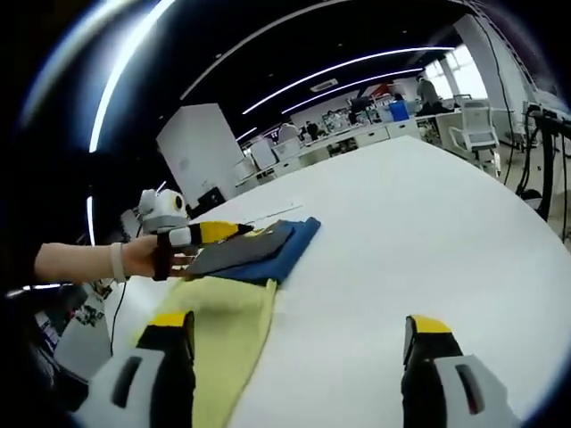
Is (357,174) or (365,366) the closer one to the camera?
(365,366)

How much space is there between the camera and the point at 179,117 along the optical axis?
226.9cm

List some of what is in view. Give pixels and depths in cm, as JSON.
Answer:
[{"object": "white table", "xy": [429, 233], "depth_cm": 18.8}]

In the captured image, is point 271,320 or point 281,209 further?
point 281,209

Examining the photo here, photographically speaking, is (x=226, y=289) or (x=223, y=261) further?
(x=223, y=261)

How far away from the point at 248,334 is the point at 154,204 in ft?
0.751

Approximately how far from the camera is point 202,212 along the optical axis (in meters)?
2.769

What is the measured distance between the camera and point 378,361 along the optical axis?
10.4 cm

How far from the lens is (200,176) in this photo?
2.666 metres

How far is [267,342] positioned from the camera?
0.165 meters

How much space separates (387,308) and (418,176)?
311 millimetres

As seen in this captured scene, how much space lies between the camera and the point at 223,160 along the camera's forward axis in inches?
113.13

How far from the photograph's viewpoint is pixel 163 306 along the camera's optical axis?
32.5 centimetres

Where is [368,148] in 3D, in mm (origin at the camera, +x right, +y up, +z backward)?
(344, 384, -807)

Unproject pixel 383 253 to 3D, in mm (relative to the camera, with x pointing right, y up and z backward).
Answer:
(102, -31, -204)

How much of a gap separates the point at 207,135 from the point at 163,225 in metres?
3.151

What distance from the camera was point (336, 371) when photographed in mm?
112

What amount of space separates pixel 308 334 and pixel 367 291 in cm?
7.2
